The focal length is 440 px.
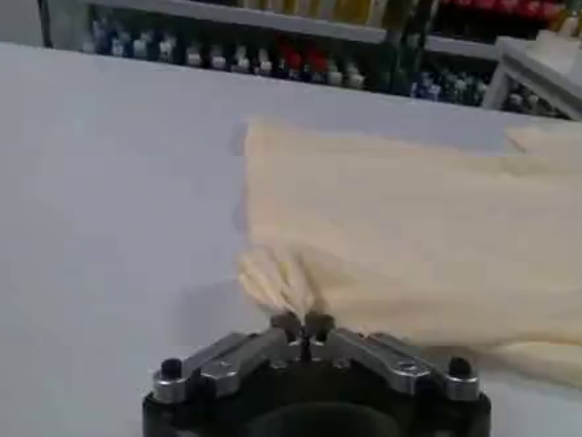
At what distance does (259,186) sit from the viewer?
1.172 feet

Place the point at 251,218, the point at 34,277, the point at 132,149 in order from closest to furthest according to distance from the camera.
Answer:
the point at 34,277 → the point at 251,218 → the point at 132,149

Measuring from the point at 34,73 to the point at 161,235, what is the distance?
30.7cm

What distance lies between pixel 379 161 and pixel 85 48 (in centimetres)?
113.8

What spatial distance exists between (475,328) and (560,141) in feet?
1.332

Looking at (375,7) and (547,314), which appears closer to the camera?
(547,314)

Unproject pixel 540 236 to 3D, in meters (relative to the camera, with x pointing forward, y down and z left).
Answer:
(0.374, 0.016, -0.210)

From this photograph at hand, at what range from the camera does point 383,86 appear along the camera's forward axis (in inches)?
52.63

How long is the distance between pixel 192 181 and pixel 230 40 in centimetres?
123.2

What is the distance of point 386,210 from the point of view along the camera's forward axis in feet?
1.196

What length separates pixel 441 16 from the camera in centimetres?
133.0

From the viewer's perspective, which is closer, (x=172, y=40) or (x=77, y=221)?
(x=77, y=221)

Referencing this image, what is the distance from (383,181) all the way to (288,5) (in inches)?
39.68

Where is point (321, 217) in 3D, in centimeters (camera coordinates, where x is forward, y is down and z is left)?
(34.0, -0.1, -2.3)

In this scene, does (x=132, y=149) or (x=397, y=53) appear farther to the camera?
(x=397, y=53)

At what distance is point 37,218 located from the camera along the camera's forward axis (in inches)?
10.94

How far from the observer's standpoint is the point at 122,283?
0.248 metres

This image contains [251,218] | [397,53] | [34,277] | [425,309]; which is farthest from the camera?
[397,53]

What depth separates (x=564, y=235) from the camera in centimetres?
38.2

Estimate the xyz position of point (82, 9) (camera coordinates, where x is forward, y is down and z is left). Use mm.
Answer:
(1315, -648, 648)

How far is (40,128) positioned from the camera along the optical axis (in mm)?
367

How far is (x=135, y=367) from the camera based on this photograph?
208 millimetres

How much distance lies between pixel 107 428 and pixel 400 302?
0.174 m
